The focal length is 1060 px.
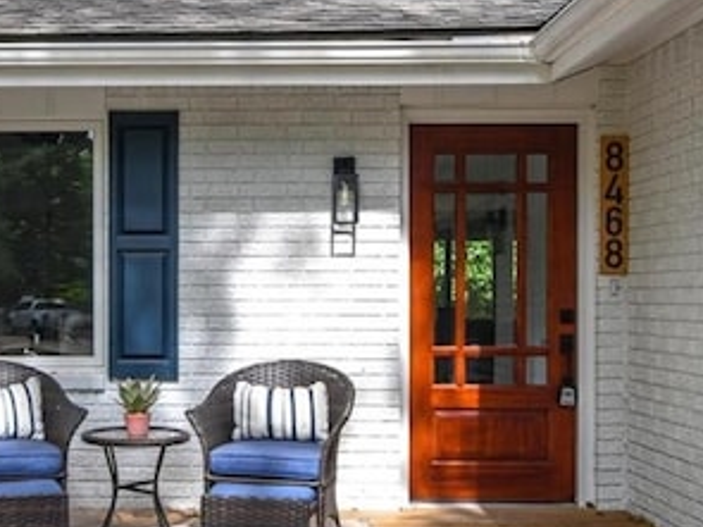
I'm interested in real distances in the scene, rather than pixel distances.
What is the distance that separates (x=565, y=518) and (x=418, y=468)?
81cm

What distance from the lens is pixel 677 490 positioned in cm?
498

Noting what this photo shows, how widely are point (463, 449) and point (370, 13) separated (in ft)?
7.59

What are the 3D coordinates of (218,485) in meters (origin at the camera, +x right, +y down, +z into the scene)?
(-0.57, 0.94, 4.42)

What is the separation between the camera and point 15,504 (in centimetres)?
431

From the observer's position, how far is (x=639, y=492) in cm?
547

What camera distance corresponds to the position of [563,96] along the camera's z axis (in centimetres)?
569

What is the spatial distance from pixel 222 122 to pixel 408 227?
1.13m

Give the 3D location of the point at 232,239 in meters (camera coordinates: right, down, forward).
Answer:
(-0.63, -0.12, 5.53)

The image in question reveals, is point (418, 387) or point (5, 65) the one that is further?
point (418, 387)

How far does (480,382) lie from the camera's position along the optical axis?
5.70 metres

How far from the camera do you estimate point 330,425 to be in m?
4.77

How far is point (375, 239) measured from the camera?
5571 millimetres

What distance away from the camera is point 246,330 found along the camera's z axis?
217 inches

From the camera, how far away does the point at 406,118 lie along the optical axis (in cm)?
565

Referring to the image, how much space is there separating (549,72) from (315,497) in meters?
2.24

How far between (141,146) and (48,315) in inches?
40.2

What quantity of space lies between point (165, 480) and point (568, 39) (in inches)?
117

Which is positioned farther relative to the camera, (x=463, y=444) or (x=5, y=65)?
(x=463, y=444)

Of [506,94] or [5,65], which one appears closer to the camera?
[5,65]

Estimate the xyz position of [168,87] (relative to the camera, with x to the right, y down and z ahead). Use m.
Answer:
(-0.92, -0.88, 5.30)
